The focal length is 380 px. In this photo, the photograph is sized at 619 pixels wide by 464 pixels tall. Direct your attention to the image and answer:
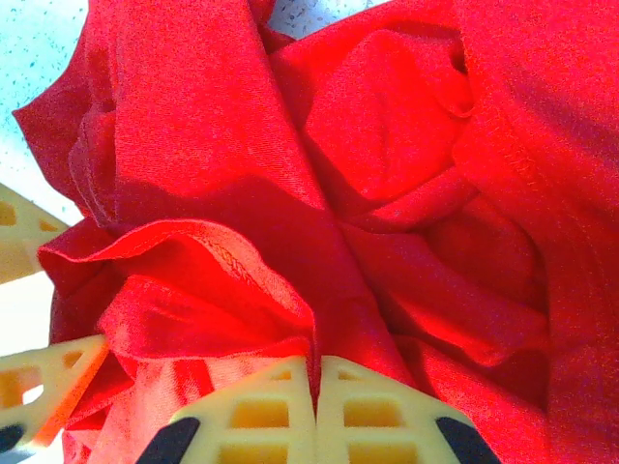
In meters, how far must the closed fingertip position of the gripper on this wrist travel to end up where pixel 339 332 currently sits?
0.029

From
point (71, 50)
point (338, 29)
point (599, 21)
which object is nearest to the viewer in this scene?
point (599, 21)

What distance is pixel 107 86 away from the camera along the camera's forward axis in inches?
7.19

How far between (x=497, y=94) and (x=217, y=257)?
95 millimetres

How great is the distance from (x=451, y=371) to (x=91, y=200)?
0.163 meters

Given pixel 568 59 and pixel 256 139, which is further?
pixel 256 139

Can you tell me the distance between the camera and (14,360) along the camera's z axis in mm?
108

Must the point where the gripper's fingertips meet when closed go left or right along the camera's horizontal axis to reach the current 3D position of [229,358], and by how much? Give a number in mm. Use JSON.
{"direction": "left", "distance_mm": 24}

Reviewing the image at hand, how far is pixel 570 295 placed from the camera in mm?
115

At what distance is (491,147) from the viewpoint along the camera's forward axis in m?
0.109

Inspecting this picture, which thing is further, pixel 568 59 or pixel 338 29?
pixel 338 29

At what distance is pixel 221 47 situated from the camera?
0.432ft

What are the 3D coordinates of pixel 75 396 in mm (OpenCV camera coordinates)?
(-73, 50, 116)

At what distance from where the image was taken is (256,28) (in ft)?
0.436

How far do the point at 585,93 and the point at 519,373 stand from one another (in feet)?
0.279

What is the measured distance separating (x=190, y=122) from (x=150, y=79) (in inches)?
0.98

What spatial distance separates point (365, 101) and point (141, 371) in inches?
4.71

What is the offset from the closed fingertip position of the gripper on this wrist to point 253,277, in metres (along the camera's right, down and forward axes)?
(-0.018, -0.022, 0.019)

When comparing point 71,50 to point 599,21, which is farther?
point 71,50

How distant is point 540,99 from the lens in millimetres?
101

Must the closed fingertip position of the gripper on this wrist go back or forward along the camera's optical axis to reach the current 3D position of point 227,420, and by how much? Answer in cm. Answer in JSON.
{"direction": "back", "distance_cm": 2.9}

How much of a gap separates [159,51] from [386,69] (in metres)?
0.085

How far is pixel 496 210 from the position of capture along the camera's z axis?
0.125m

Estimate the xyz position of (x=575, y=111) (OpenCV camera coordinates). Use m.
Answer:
(0.071, -0.033, 0.100)

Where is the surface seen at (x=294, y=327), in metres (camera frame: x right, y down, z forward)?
(-0.005, 0.025, 0.105)

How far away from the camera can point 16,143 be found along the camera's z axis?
0.792 feet

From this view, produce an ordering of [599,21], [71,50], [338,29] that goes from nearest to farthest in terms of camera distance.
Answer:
[599,21] → [338,29] → [71,50]
